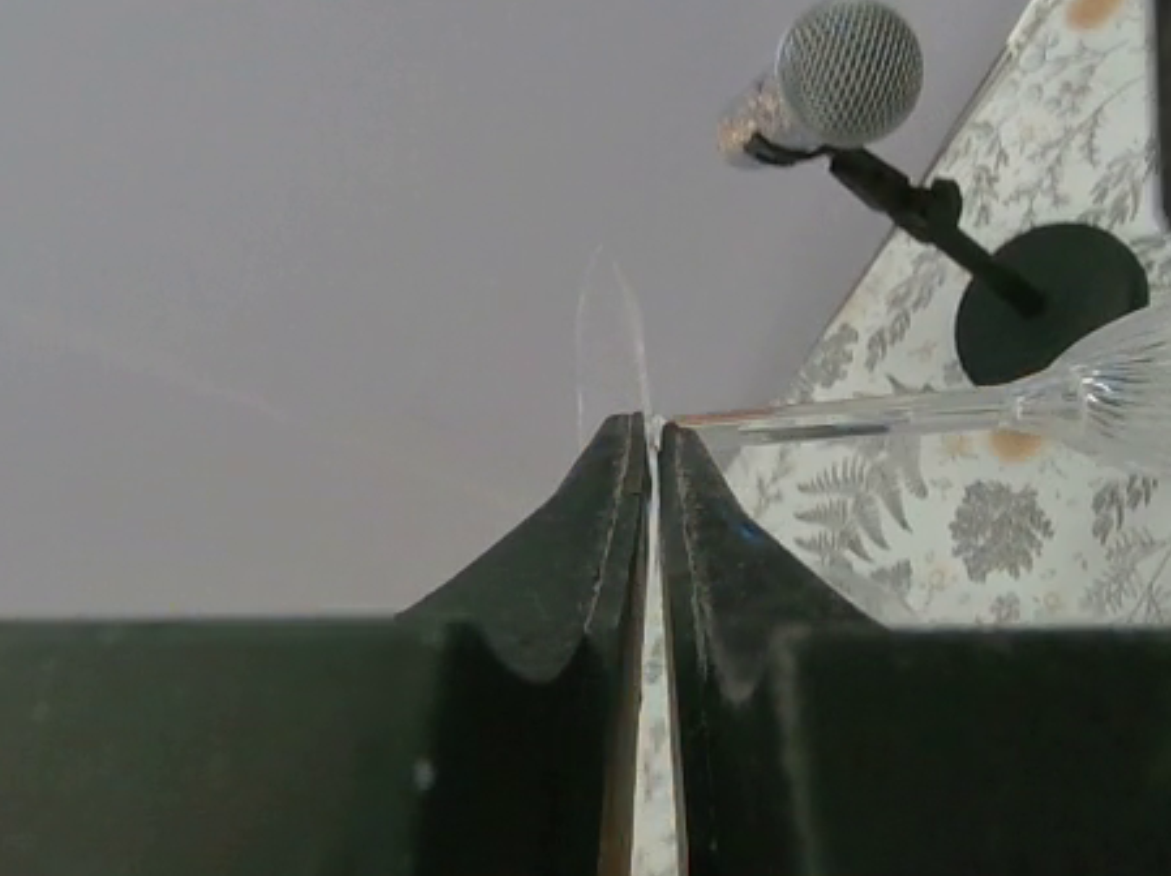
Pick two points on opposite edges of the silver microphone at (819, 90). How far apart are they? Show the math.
True span ≈ 4.4 cm
Edges: (778, 59), (879, 137)
Apparent span = √((879 − 778)² + (137 − 59)²) = 128 px
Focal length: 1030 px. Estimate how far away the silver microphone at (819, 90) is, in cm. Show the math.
Distance = focal length × true span ÷ apparent span = 1030 × 4.4 ÷ 128 = 35.4 cm
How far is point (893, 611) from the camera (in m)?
0.591
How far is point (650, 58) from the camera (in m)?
0.623
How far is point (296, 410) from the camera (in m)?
0.621
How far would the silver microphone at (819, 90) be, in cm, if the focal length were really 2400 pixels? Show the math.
Distance = focal length × true span ÷ apparent span = 2400 × 4.4 ÷ 128 = 82.5 cm
